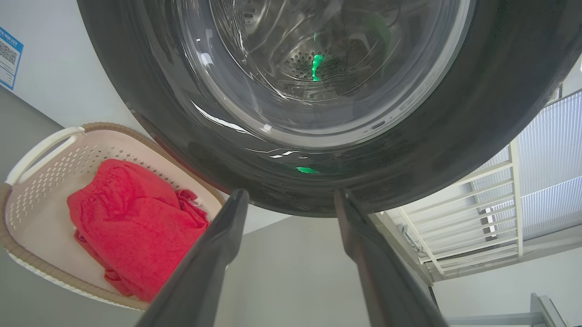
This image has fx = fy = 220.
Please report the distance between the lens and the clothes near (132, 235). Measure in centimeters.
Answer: 34.3
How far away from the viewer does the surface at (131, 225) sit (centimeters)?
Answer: 34.6
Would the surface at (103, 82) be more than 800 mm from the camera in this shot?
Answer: no
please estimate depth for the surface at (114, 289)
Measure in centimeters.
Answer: 35.0
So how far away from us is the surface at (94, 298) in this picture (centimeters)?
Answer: 31.5
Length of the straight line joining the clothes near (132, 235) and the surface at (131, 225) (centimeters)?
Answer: 1.7
